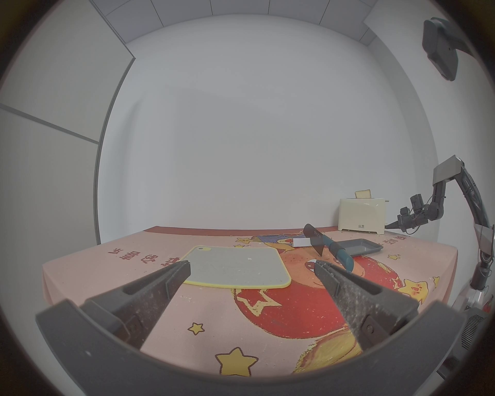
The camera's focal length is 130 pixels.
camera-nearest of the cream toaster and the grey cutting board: The grey cutting board.
